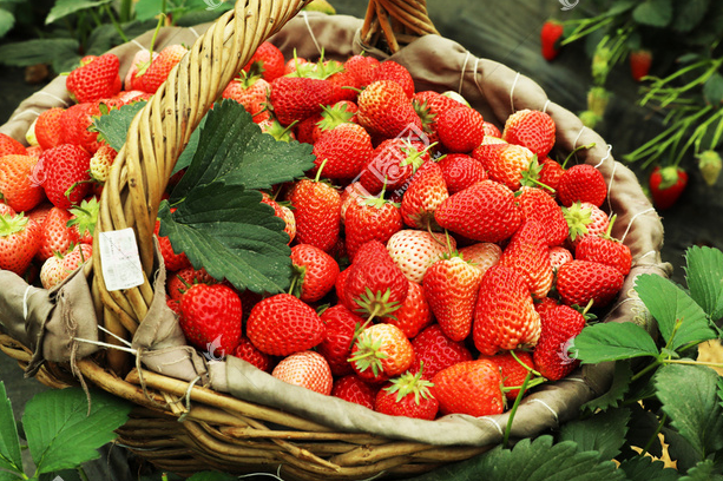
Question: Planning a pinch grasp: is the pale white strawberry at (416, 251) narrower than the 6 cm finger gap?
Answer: yes

